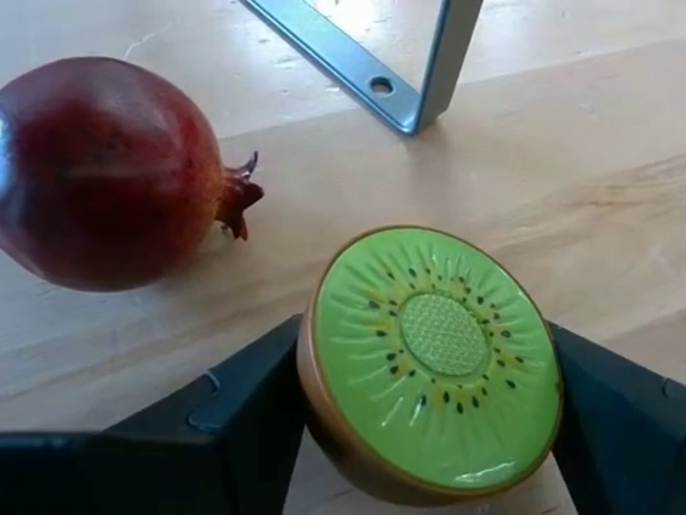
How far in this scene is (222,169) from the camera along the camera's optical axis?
103mm

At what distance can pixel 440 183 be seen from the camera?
13.1cm

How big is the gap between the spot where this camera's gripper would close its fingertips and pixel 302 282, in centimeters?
3.2

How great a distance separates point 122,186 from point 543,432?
0.08m

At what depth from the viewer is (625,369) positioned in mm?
73

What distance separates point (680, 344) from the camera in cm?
11.4

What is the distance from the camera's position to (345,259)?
84mm

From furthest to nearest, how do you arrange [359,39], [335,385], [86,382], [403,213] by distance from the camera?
[359,39]
[403,213]
[86,382]
[335,385]

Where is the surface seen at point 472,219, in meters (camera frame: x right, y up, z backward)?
(0.036, 0.011, -0.127)

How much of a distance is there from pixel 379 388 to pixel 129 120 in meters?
0.07

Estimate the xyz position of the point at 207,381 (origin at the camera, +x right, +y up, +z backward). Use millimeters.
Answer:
(-21, -19, -73)

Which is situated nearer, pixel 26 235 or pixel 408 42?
pixel 26 235

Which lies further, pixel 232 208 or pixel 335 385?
pixel 232 208

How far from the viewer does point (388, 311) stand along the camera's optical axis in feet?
0.26

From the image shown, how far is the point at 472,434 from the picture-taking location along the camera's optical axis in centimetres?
7.1

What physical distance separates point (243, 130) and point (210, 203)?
4.4cm

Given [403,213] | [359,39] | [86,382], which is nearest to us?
[86,382]

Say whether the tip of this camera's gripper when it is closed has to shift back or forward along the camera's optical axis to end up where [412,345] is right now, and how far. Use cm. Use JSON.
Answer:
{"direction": "back", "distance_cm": 3.1}

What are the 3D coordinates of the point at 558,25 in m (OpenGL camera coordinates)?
(0.078, 0.085, -0.163)

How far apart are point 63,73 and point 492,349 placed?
9.2 cm

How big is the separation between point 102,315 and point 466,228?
0.09m

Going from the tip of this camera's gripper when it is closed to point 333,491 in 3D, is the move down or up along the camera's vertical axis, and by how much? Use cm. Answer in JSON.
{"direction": "down", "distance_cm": 2.9}

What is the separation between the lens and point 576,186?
0.13 meters

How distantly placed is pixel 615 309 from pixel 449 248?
0.06m

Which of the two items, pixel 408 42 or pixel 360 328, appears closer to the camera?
pixel 360 328

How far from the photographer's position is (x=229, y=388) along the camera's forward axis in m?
0.07

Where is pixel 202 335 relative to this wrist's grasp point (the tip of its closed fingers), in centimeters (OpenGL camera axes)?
(-5.0, 0.2, -0.2)
